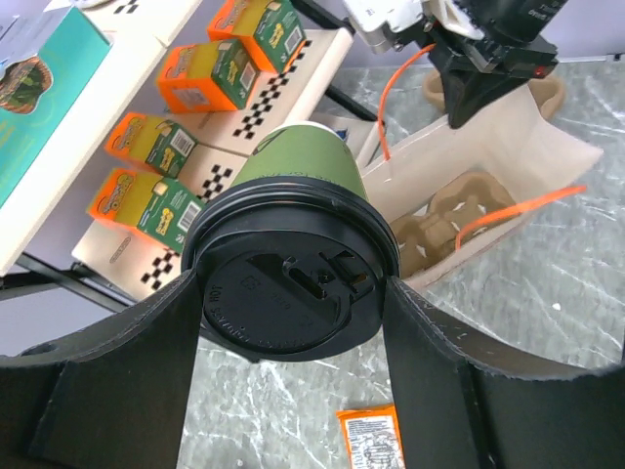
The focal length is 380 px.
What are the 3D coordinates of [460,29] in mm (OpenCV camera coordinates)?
(94, -130, 238)

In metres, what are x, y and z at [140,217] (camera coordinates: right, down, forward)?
(-0.198, -0.023, 0.440)

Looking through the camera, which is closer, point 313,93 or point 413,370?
point 413,370

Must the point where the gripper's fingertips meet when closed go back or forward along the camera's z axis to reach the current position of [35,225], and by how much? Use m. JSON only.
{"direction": "forward", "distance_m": 0.145}

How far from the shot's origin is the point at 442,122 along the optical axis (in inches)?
14.25

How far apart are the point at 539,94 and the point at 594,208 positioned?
0.646 ft

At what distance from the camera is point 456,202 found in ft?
1.560

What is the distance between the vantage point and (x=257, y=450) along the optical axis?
569mm

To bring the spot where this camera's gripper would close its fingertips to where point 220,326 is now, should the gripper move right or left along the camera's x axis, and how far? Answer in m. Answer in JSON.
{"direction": "left", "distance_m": 0.032}

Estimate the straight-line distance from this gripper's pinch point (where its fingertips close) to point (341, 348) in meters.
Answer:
0.039

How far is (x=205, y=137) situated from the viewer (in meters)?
0.563

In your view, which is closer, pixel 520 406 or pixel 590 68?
pixel 520 406

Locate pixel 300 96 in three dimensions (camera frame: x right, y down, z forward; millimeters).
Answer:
(-15, -192, 520)

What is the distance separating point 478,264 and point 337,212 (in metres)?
0.489

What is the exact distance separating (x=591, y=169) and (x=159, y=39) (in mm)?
591

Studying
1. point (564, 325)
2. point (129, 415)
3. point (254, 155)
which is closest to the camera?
point (129, 415)

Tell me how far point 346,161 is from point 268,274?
0.074m

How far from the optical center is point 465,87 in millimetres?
290

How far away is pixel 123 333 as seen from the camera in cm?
8.6

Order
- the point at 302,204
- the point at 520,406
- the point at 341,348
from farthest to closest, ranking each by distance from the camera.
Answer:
the point at 341,348 → the point at 302,204 → the point at 520,406

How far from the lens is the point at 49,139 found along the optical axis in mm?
309

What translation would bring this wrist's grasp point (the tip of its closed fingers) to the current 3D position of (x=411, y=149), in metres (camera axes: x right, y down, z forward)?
(0.103, -0.103, 0.220)

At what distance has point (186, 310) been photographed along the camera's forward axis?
0.116m

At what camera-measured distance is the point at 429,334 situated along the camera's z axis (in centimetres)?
8.8

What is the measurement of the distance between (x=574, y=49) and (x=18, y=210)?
846 millimetres

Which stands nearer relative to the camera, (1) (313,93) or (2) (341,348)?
(2) (341,348)

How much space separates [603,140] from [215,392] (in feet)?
2.378
